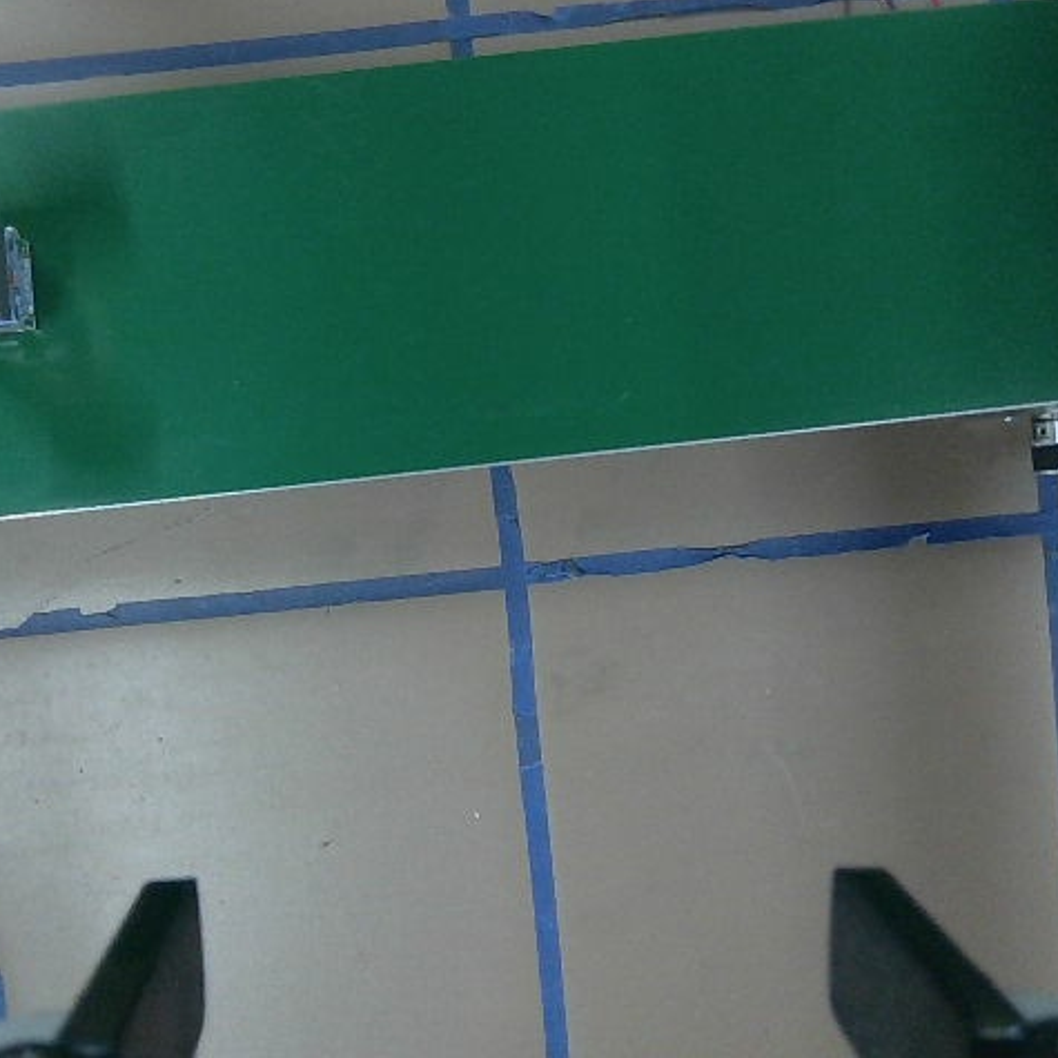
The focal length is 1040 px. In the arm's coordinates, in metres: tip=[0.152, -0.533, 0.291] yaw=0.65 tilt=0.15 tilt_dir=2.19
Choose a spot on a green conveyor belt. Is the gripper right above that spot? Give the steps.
Green conveyor belt: at (860, 221)
Going straight down, the gripper lands at: (461, 683)
Gap right in the picture ≈ 0.149 m
Gap up in the picture ≈ 0.174 m
Picture right, in the arm's axes = (cos(yaw), sin(yaw)) = (cos(0.65), sin(0.65)) = (0.796, 0.605)
Picture up, in the arm's axes = (-sin(yaw), cos(yaw)) = (-0.605, 0.796)
Move = gap right × picture right + gap up × picture up = 0.149 × (0.796, 0.605) + 0.174 × (-0.605, 0.796) = (0.013, 0.229) m
Goal = tip + move = (0.152, -0.533) + (0.013, 0.229) = (0.165, -0.304) m
Distance to move = √(0.013² + 0.229²) = 0.229 m
Lined up (within 0.02 m)? 0.229 ≥ 0.02, so no
